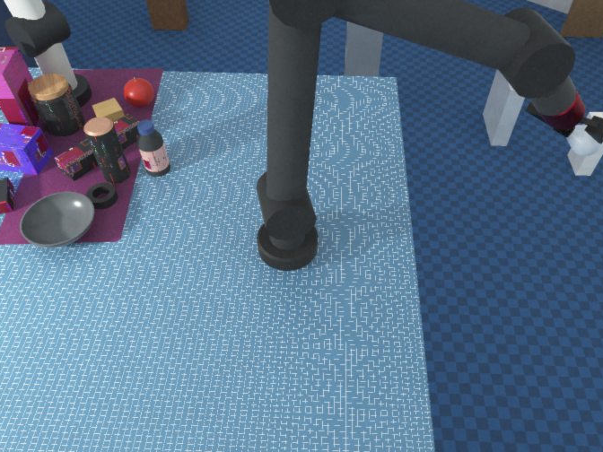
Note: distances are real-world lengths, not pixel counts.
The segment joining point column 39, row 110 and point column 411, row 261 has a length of 0.82 m.
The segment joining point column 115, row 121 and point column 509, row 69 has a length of 0.81 m.
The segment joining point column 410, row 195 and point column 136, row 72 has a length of 1.29 m.
